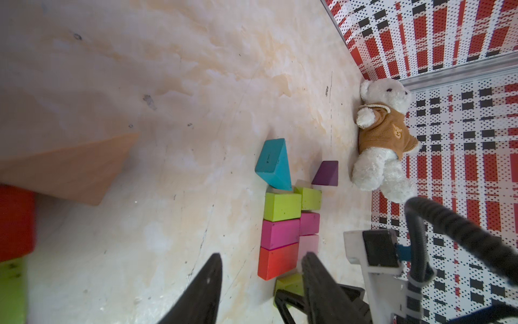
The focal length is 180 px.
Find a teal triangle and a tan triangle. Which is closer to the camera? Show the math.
Teal triangle: pixel (273, 165), depth ≈ 19.2 cm
Tan triangle: pixel (72, 168), depth ≈ 8.2 cm
Depths: 8.2 < 19.2
Closer to the camera: tan triangle
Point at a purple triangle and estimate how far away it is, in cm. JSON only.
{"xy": [326, 174], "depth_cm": 30.4}
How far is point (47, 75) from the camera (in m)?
0.096
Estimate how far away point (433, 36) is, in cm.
45.3
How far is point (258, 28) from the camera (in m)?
0.214
